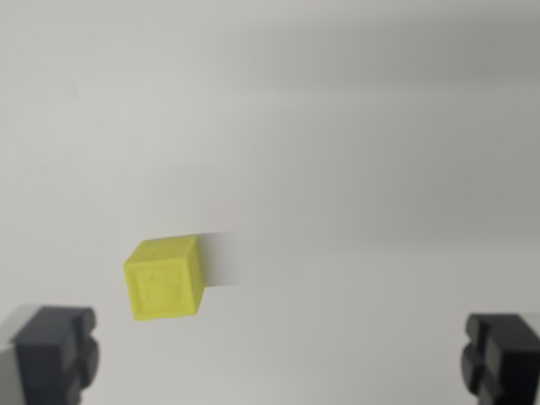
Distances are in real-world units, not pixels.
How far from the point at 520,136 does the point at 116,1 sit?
1.199 feet

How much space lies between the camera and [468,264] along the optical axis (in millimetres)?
448

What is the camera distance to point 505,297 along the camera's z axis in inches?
17.96

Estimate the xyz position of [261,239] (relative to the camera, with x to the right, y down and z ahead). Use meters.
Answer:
(-0.008, 0.036, 0.446)

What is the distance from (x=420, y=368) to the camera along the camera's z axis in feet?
1.58

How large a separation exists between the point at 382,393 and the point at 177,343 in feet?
0.71

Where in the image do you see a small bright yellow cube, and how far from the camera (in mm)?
[165, 276], 407 mm

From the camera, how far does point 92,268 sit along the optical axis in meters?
0.46

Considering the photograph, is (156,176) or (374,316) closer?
(156,176)

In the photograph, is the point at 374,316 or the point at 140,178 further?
the point at 374,316

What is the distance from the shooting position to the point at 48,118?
1.376 ft

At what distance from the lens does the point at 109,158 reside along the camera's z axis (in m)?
0.43

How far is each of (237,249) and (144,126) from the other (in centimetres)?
14.1

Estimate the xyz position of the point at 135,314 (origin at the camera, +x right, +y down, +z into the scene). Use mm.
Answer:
(-117, 98, 416)

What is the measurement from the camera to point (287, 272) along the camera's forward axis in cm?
45.5

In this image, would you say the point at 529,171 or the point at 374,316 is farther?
the point at 374,316

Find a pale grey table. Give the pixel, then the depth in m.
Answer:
[351, 114], 0.412 m

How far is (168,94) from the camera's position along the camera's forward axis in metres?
0.41

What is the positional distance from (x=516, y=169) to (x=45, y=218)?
435 millimetres
